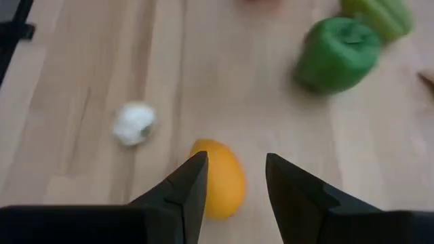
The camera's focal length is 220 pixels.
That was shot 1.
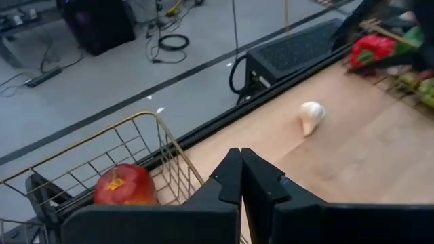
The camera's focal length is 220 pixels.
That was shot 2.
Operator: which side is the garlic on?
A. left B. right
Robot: B
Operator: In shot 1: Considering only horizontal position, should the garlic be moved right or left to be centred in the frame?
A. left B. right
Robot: B
